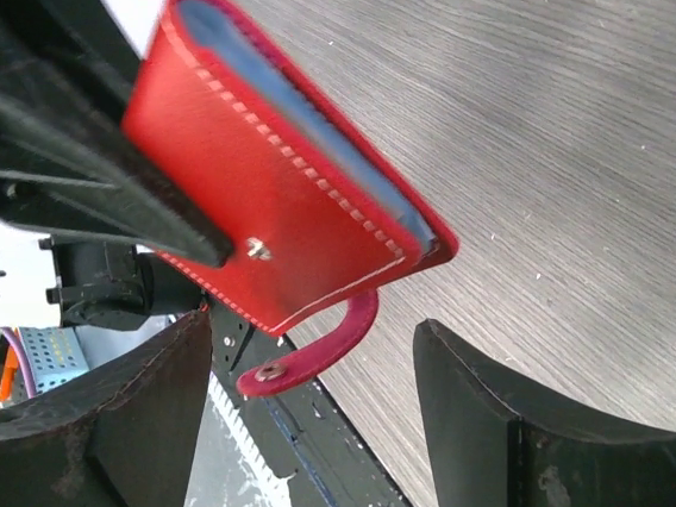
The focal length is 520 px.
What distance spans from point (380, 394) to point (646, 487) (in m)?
0.320

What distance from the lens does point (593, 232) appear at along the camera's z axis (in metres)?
0.258

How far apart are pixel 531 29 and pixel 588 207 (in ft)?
0.338

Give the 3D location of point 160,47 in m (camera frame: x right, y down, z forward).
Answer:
(-0.035, -0.041, 0.102)

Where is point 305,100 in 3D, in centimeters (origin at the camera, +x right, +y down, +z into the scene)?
(-0.7, -3.2, 10.9)

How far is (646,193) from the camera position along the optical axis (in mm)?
241

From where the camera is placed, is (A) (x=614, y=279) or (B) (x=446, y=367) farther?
(A) (x=614, y=279)

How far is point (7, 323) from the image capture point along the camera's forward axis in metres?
0.388

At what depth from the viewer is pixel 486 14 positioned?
30.3 cm

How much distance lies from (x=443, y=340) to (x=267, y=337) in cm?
35.2

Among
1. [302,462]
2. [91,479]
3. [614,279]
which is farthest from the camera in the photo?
[302,462]

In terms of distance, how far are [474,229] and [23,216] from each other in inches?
9.15

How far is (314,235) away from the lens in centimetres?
12.2

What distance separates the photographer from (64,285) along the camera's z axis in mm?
404

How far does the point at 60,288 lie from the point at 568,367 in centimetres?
36.6

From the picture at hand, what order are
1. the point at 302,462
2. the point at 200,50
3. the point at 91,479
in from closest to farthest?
the point at 91,479 → the point at 200,50 → the point at 302,462

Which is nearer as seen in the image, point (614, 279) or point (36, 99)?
point (36, 99)

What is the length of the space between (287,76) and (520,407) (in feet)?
0.255

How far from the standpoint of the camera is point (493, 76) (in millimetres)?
299

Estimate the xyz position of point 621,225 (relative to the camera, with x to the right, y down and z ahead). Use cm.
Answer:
(13.5, -1.3, 24.9)

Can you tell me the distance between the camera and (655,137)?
23.9 centimetres

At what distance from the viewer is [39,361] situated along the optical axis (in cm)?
74.8

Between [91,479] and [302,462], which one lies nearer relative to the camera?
[91,479]
